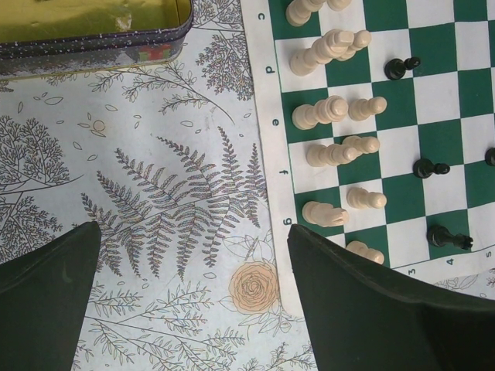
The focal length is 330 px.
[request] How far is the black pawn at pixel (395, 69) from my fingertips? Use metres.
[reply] roughly 0.207 metres
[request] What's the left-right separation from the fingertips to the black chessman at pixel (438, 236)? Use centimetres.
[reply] 19.3 centimetres right
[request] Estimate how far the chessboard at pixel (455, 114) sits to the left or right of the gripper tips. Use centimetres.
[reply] 20.7 centimetres right
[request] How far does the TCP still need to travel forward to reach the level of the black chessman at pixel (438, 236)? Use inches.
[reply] roughly 2.3 inches
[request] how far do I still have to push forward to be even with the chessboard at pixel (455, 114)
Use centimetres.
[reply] roughly 13.5 centimetres
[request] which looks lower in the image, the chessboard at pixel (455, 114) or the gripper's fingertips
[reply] the gripper's fingertips
